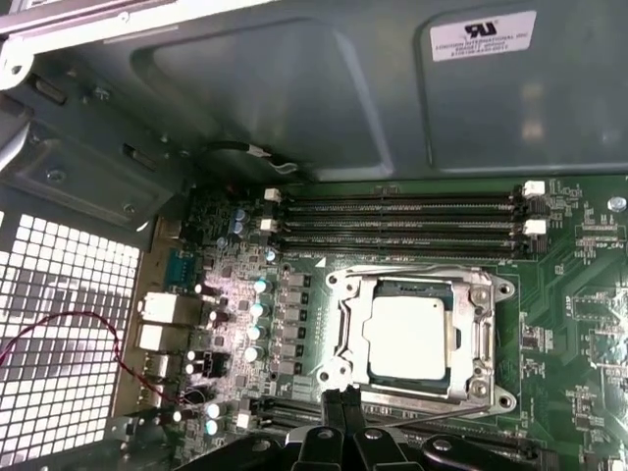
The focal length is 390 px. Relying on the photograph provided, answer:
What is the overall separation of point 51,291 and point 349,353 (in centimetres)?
15.7

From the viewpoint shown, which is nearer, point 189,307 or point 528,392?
point 528,392

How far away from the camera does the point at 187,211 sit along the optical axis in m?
0.281

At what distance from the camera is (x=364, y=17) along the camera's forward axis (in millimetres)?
121

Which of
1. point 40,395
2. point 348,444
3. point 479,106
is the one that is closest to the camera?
point 348,444

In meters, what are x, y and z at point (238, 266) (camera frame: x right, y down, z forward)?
(-0.049, 0.017, 0.260)

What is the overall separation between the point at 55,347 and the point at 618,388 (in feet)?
0.886

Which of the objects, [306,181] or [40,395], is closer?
[40,395]

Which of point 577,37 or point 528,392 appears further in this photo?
point 528,392

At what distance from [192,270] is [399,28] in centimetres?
20.4

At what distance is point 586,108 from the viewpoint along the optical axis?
154 mm

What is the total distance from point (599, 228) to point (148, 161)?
237mm

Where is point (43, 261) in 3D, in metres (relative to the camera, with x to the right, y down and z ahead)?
(-0.130, 0.010, 0.186)

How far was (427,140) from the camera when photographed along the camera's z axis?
191mm

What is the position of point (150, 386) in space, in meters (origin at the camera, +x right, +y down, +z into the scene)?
(-0.092, 0.083, 0.220)

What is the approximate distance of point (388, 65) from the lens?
142mm

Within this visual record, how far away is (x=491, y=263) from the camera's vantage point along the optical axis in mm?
208

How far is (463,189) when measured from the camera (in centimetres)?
22.2

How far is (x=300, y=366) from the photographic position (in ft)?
0.749

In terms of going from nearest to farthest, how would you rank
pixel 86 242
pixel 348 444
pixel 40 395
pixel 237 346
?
pixel 348 444 < pixel 40 395 < pixel 86 242 < pixel 237 346

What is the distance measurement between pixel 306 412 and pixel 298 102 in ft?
0.542

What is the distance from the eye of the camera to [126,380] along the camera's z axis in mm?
231

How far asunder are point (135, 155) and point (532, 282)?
216 millimetres
